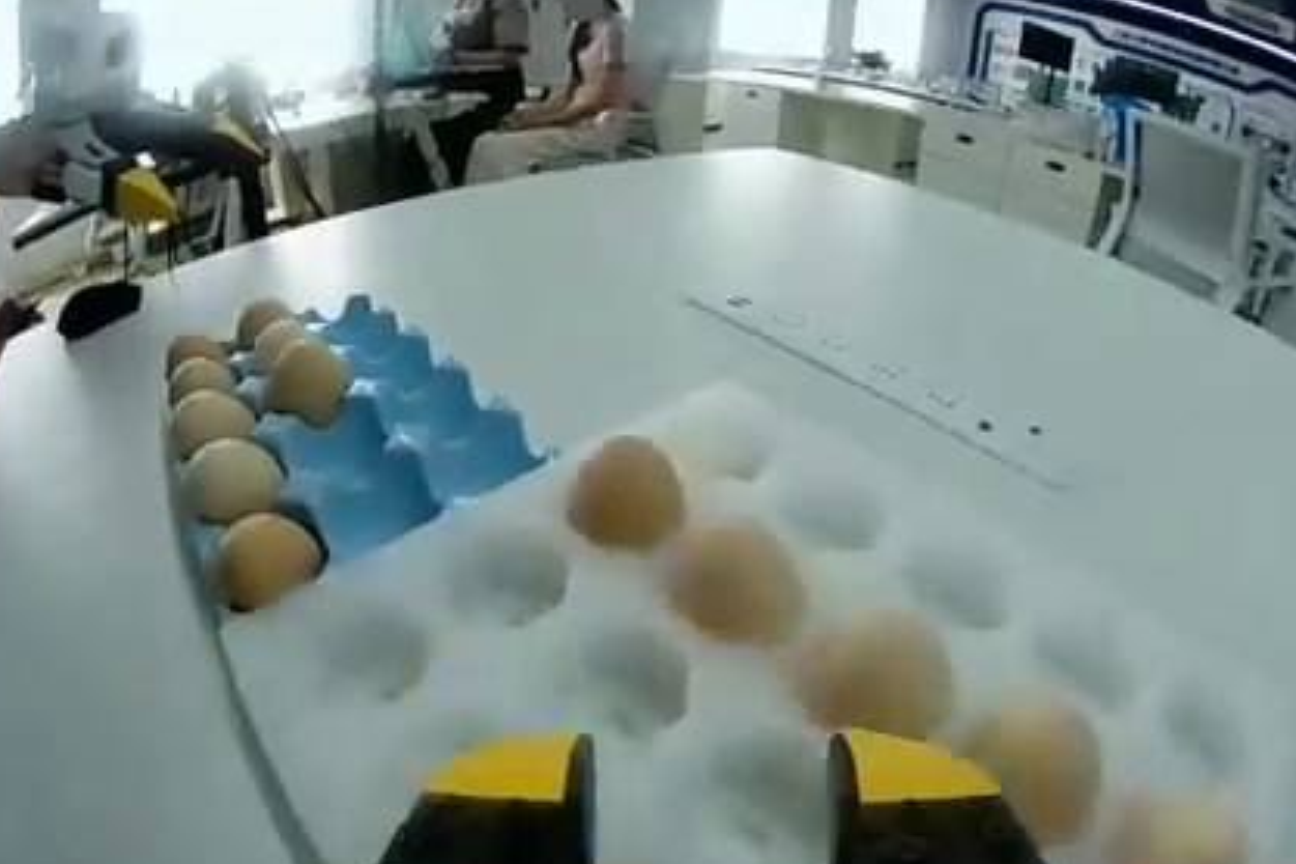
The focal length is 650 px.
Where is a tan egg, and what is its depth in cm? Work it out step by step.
Location: (623, 505)
Edges: (588, 537), (667, 458)
Span in the image = sqrt((667 - 588)^2 + (537 - 458)^2) = 112 px
Physical span: about 3.7 cm
Distance from the camera = focal length * physical span / span in the image = 650 * 3.7 / 112 = 21.5 cm
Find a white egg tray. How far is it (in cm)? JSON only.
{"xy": [492, 626], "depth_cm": 17.8}
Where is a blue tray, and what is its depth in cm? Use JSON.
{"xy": [414, 449], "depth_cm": 23.6}
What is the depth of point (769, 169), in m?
0.907
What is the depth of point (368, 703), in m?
0.149
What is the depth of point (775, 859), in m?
0.126
